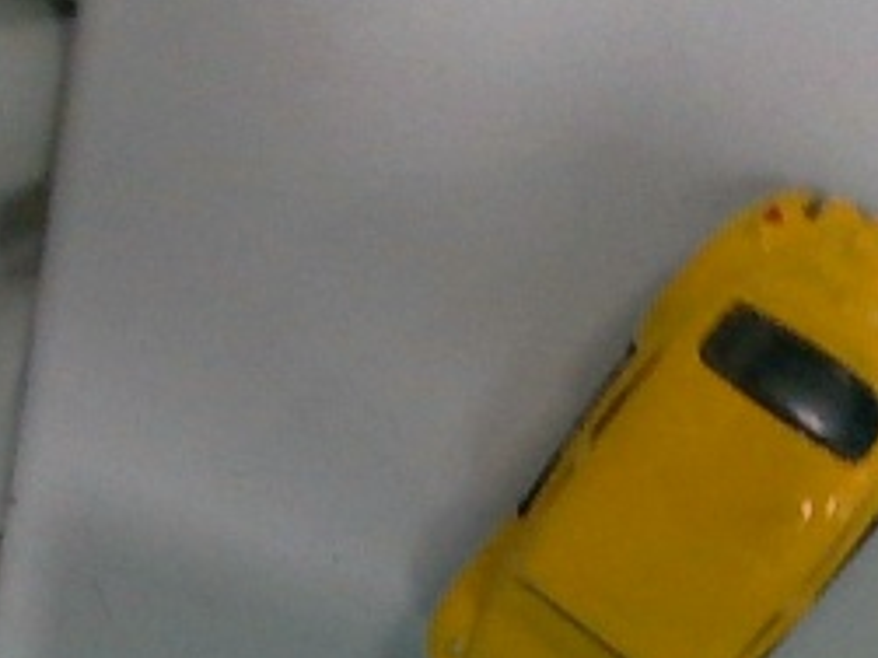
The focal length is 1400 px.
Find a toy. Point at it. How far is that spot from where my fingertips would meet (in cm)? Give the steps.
Where the fingertips would meet: pixel (359, 626), depth ≈ 10.2 cm
Toy: pixel (722, 491), depth ≈ 19.2 cm
Forward = object depth - fingertip depth = 19.2 - 10.2 = 9.0 cm
Right of the fingertips ≈ 5.8 cm
Down from the fingertips ≈ 0.1 cm
Straight-line distance = sqrt(forward^2 + right^2 + down^2) = sqrt(9.0^2 + 5.8^2 + 0.1^2) = 10.7 cm
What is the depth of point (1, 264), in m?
0.283
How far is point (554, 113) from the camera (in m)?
0.238
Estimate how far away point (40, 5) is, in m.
0.269
